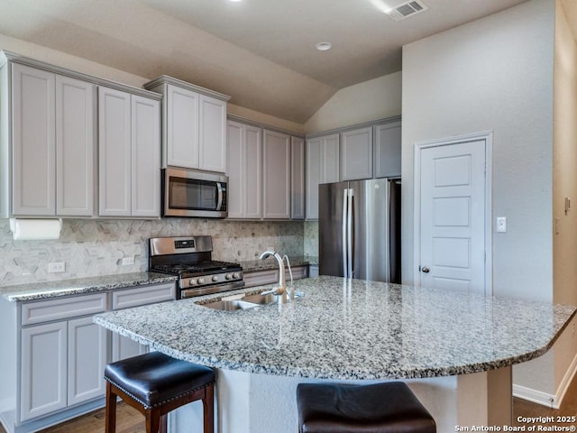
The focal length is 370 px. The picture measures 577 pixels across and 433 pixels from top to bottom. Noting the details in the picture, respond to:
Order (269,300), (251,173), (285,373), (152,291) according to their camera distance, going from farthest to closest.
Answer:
(251,173), (152,291), (269,300), (285,373)

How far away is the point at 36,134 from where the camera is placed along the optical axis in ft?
8.34

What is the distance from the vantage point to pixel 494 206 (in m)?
2.91

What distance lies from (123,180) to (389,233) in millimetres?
2388

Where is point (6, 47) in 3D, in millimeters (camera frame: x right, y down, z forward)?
(-2046, -1227, 2670)

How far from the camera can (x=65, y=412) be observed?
8.23 ft

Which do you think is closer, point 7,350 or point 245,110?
point 7,350

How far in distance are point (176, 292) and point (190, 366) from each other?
1.60 metres

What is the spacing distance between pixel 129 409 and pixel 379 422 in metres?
2.19

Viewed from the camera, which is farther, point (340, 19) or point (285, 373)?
point (340, 19)

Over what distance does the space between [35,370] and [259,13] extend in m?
3.02

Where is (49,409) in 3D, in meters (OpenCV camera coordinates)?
(-1.56, 1.25, 2.39)

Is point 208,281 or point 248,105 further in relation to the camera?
point 248,105

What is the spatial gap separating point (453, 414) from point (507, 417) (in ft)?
2.12

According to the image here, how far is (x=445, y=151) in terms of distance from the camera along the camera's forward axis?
10.5 ft

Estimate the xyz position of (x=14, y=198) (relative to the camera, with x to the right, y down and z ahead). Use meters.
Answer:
(-1.81, -0.12, 2.43)

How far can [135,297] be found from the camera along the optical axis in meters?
2.81

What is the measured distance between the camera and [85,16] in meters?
2.74

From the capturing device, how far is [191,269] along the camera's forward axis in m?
3.23

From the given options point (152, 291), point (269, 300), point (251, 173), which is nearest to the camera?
point (269, 300)

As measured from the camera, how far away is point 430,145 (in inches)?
129

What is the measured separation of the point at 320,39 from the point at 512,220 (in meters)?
2.27

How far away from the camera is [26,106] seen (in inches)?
98.3
